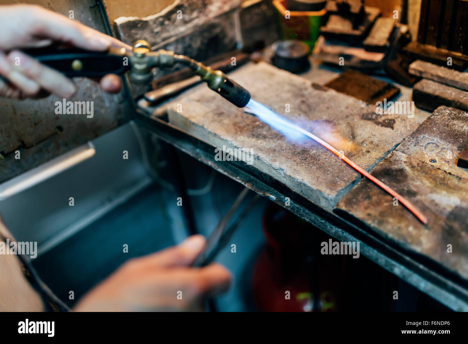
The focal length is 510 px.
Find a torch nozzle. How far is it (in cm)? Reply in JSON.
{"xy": [199, 68], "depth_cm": 52.3}
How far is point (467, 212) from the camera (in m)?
0.497
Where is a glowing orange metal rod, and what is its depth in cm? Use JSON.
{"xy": [357, 169], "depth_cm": 55.2}
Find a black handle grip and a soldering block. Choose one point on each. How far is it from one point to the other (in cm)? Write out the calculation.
Black handle grip: pixel (80, 61), depth: about 47.6 cm
Soldering block: pixel (303, 113), depth: about 65.2 cm
Difference across the image: about 23.2 cm
Depth difference = 65.2 - 47.6 = 17.6 cm
Distance = sqrt(difference across the image^2 + depth difference^2) = sqrt(23.2^2 + 17.6^2) = 29.1 cm
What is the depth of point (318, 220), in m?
0.555
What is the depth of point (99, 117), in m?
0.737
